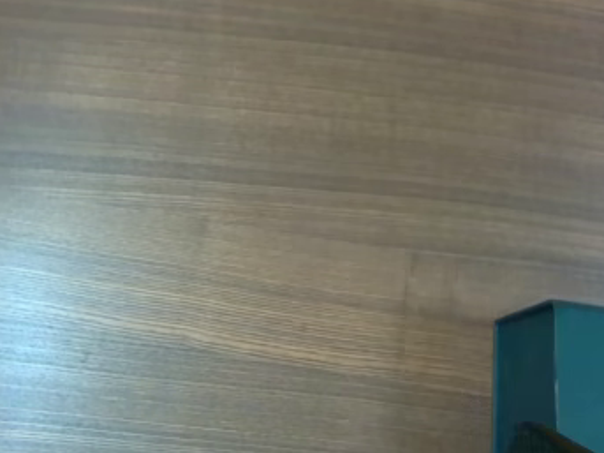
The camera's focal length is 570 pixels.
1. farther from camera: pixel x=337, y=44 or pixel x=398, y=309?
Pixel x=337, y=44
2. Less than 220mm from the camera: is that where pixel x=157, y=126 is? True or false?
False
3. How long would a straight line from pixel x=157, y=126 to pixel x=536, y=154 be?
Approx. 320mm
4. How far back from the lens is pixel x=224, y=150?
Approx. 472mm
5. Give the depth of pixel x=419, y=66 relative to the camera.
Approx. 522mm
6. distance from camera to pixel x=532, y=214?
Approx. 491mm
